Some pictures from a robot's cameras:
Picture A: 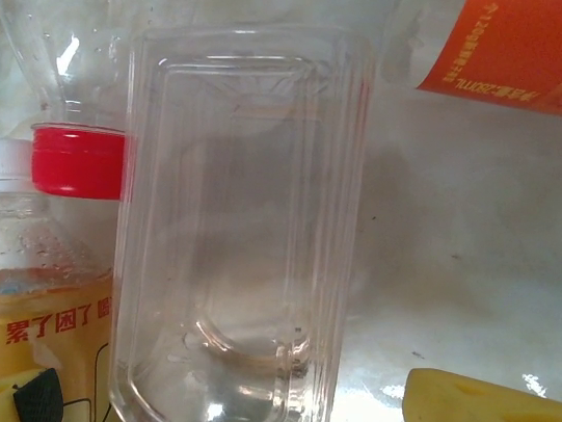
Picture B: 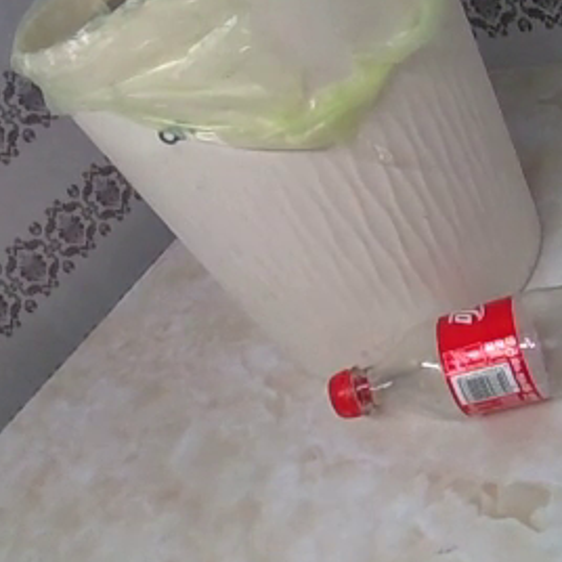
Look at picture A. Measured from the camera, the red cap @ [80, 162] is 0.112 meters away.
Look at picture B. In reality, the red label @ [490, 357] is 0.041 meters wide.
